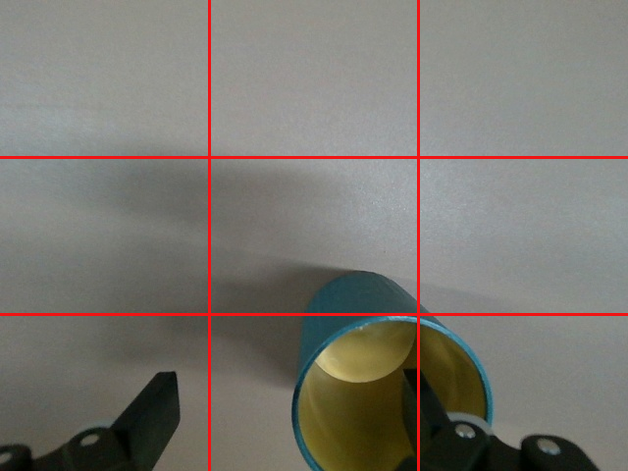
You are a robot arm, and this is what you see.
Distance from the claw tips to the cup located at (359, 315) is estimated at 3.9 cm.
